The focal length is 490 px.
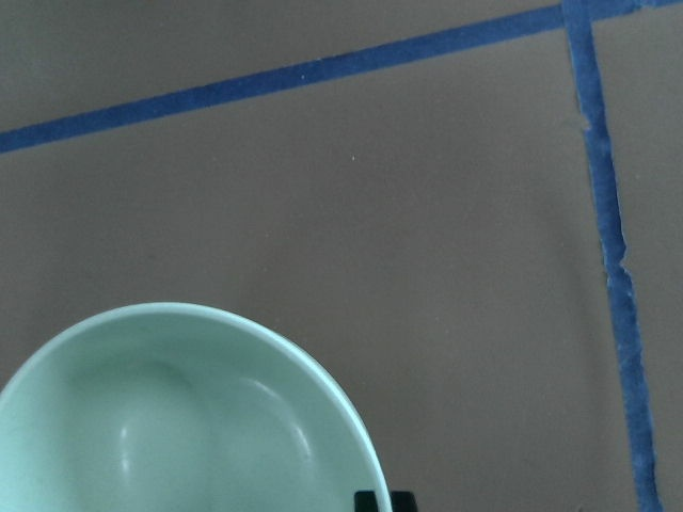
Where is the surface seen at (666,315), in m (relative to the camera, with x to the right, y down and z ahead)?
(0.131, 0.025, 0.199)

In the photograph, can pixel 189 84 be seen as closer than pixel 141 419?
No

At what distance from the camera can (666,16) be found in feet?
0.633

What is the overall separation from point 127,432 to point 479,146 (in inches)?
7.22

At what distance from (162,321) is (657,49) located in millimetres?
218

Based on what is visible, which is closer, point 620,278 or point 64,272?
point 620,278

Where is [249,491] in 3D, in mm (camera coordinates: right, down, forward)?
(-38, 96, 199)

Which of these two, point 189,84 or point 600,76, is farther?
point 189,84

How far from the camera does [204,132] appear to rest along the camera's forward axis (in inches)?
8.84

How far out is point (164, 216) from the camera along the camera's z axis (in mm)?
230

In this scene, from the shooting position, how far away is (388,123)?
0.211 meters

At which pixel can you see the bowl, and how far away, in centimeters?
[161,427], 19.7 centimeters

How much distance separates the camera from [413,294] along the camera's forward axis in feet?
0.702

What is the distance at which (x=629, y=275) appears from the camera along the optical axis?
0.200 meters

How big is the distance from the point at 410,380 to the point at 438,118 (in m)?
0.113

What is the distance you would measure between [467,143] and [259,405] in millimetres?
138

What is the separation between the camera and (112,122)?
0.759ft

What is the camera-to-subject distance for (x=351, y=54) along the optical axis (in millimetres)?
212
